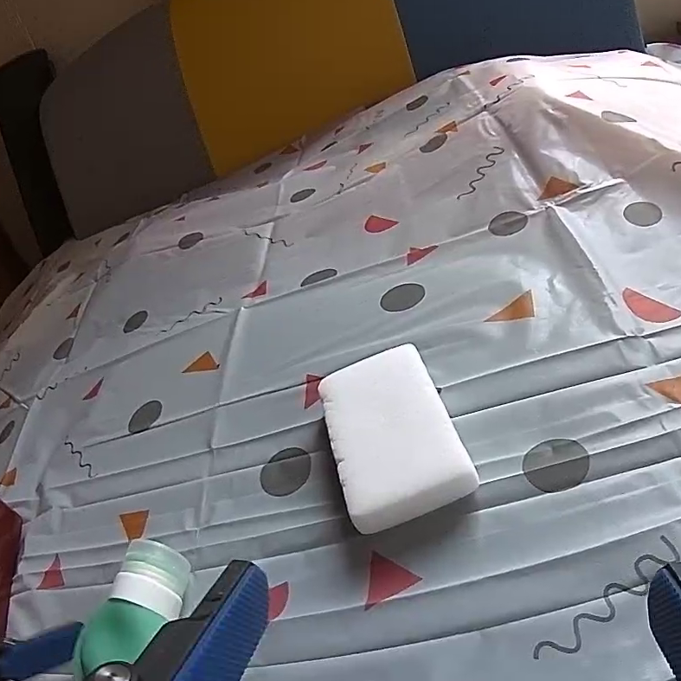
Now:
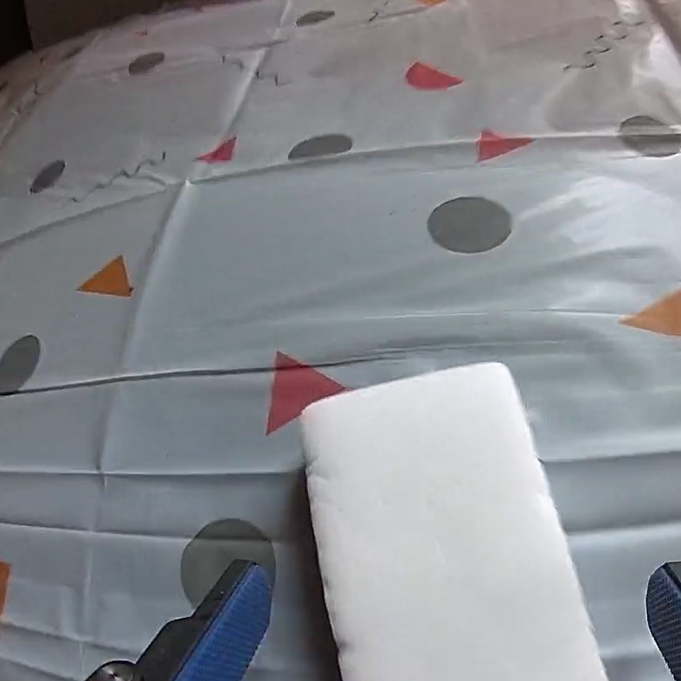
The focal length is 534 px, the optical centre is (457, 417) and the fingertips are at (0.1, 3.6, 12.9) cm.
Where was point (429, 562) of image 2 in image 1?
[376, 420]
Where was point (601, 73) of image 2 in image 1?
[479, 193]
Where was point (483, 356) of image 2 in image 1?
[404, 345]
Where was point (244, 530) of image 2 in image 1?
[295, 452]
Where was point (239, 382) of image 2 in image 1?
[287, 392]
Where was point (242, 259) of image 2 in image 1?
[282, 339]
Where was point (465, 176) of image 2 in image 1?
[400, 275]
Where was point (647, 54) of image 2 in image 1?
[506, 171]
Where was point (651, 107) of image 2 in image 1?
[509, 205]
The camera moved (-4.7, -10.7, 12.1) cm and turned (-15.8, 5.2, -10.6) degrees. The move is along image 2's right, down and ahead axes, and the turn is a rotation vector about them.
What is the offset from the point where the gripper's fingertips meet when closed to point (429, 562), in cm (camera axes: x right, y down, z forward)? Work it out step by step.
In image 1: (376, 420)
Lens distortion: small
Corrected for the turn = (376, 420) rotated by (15.8, -5.2, 10.6) degrees = (336, 248)
Disparity in y = 248 - 562 = -314 px
Pixels from centre = 248 - 417 = -169 px
Depth = (focal length * move down - pixels from centre * move ahead) / disparity = (534 * (-10.7) - (-169) * 12.1) / (-314) = (-5713.8 - (-2044.9)) / (-314) = -3668.9 / (-314) = 11.7 cm
Right of the camera = (x - centre x) * depth / focal length = (429 - 457) * 11.7 / 534 = -0.6 cm
Down from the camera = (y - centre y) * depth / focal length = (562 - 417) * 11.7 / 534 = 3.2 cm
From the fingertips = (right, down, depth) - fingertips = (-0.6, 3.2, 11.7) - (0.1, 3.6, 12.9) = (-0.7, -0.4, -1.2) cm
If I closed now, would that point be between the fingertips? yes
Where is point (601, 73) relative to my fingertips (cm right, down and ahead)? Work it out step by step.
In image 1: (479, 193)
Lens distortion: too large to triangulate
Depth ~ 22.2 cm
Right of the camera ~ 7.3 cm
Down from the camera ~ -17.5 cm
From the fingertips = (right, down, depth) - fingertips = (7.3, -17.5, 22.2) - (0.1, 3.6, 12.9) = (7.2, -21.1, 9.3) cm
If I closed now, would that point be between the fingertips? no
